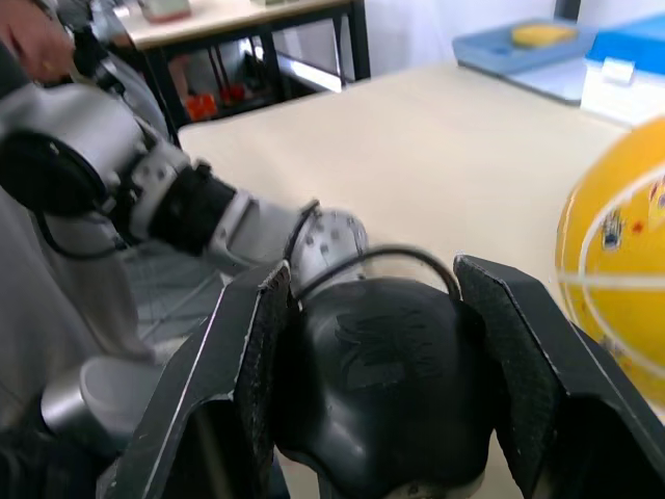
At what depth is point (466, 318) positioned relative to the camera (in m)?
0.08

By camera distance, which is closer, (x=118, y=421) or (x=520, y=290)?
(x=520, y=290)

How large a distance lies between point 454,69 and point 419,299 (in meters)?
0.78

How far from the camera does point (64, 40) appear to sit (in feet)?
1.92

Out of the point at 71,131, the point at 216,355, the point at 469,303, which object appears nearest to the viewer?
the point at 216,355

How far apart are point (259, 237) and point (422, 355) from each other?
8.53 inches

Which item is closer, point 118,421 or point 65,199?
point 65,199

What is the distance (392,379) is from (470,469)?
0.060 ft

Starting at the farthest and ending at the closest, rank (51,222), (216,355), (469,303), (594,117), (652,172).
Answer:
(594,117), (51,222), (652,172), (469,303), (216,355)

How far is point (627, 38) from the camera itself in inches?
18.00

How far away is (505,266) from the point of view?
0.08 m

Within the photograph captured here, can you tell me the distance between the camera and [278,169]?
53.0 cm

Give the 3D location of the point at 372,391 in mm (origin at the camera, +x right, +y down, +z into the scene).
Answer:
(7, 23, 67)

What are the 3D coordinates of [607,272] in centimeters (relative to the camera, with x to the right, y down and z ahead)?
(13.5, 1.1, 19.1)

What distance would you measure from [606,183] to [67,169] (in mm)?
291

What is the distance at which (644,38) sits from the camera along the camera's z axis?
0.44m

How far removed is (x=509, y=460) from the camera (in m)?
0.07

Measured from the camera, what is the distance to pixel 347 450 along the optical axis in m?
0.06

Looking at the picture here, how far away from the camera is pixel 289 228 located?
0.28 meters

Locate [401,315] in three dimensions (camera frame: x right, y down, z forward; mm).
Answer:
(14, 13, 79)

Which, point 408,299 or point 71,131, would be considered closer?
point 408,299

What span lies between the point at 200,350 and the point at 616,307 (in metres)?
0.20

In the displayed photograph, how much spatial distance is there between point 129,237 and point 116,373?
187 mm
